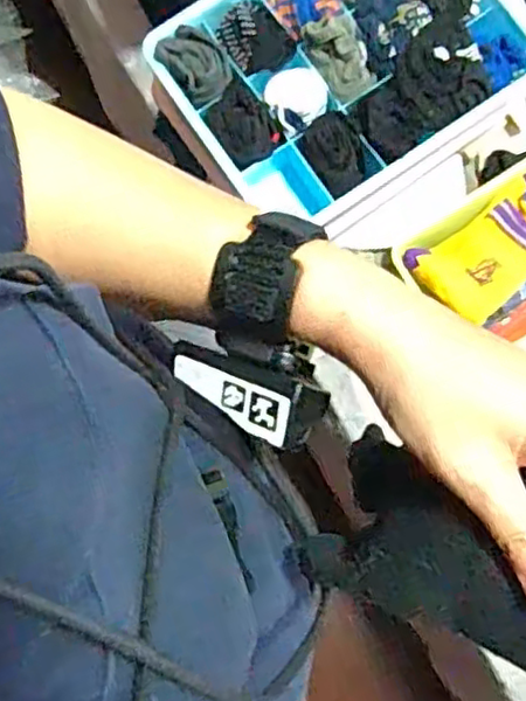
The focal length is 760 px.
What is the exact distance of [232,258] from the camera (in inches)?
12.04

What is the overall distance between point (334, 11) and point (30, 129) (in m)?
0.440

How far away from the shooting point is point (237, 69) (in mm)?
685

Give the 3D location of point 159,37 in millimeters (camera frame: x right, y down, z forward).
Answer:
(-96, -292, 695)

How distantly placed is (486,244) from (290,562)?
487mm

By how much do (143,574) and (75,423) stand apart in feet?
0.171

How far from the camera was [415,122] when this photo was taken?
0.675 metres

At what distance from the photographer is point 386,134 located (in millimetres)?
681

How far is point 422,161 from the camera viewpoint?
73.3 centimetres

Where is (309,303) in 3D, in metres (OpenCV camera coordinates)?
(0.018, -0.019, 0.301)

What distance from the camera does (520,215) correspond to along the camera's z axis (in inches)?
29.81

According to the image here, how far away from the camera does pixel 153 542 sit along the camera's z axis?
0.256 meters

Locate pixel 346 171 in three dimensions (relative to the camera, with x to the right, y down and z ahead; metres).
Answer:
(0.076, -0.164, 0.682)

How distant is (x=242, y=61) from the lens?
709 millimetres

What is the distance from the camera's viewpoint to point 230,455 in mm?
380
